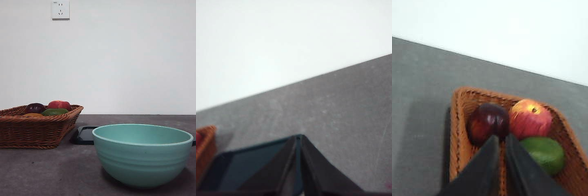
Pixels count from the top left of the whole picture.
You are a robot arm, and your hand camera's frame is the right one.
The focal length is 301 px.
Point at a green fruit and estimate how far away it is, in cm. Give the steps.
Pixel: (544, 153)
Endpoints: (532, 137), (563, 168)
Size in the image = sqrt((563 - 532)^2 + (168 - 137)^2) = 44 px
Real size: about 6.0 cm
Distance = focal length * real size / size in the image = 301 * 6.0 / 44 = 41.0 cm
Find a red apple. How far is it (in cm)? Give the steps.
Pixel: (530, 118)
Endpoints: (510, 119), (553, 118)
Size in the image = sqrt((553 - 510)^2 + (119 - 118)^2) = 43 px
Real size: about 6.8 cm
Distance = focal length * real size / size in the image = 301 * 6.8 / 43 = 47.6 cm
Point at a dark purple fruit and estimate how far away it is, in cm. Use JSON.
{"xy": [488, 121], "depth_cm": 43.2}
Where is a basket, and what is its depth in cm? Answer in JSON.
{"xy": [459, 131], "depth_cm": 38.5}
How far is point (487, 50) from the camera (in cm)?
79.2
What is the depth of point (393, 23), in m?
0.725
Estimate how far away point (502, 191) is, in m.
0.387
